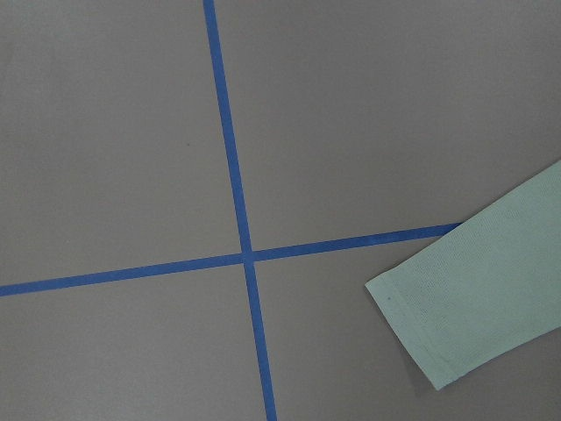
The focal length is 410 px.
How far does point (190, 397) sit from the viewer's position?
0.387m

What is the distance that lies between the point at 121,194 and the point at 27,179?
0.087 metres

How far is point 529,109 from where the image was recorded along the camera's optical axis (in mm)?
377

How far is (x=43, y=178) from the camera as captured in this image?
14.77 inches

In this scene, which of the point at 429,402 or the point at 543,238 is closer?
the point at 543,238

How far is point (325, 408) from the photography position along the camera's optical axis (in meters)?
0.390

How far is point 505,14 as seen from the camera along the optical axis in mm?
371

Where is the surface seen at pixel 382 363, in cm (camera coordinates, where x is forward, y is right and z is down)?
(39.1, 9.8, 14.5)

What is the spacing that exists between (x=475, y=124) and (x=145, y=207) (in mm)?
316

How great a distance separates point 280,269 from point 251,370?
0.326ft

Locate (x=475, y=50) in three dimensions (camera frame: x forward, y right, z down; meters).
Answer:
(0.373, 0.178, -0.149)

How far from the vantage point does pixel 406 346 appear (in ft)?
1.213

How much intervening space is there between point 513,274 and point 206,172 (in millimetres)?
295

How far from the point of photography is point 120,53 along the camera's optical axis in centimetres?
36.9

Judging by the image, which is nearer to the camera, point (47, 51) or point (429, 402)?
point (47, 51)

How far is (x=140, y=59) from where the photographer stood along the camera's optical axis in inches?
14.52

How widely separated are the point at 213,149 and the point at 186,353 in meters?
0.194

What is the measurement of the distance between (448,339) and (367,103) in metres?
0.229

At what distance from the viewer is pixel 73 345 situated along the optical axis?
38.1 centimetres

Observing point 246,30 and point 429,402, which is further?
point 429,402

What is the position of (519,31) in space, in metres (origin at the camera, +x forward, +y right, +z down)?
(0.372, 0.219, -0.167)
